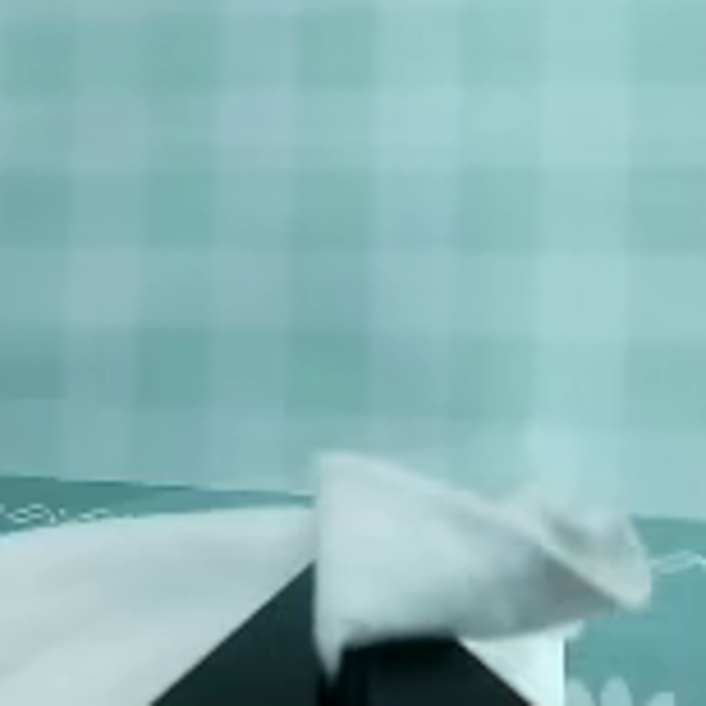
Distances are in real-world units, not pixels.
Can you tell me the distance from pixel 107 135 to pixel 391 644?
442 millimetres

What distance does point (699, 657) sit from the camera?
465 mm

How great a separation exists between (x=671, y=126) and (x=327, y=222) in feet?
0.550

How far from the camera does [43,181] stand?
1.794 ft

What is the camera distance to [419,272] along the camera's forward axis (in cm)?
51.0

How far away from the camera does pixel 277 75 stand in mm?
533

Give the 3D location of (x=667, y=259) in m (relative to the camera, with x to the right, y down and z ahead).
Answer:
(0.145, -0.043, 0.492)

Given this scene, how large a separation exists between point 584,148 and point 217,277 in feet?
0.617

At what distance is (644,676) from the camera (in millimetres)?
468

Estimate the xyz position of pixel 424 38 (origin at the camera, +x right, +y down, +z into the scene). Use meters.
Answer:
(0.035, -0.154, 0.523)

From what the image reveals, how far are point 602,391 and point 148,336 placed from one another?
0.224m

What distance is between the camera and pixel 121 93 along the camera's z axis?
0.545m

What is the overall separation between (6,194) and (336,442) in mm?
218

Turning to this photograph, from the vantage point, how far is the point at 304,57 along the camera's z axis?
20.94 inches

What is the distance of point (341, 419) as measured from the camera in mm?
509

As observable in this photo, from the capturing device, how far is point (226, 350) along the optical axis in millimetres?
522

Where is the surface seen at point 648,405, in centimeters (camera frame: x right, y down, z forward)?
(13.5, 2.4, 48.4)

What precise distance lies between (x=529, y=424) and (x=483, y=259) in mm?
82
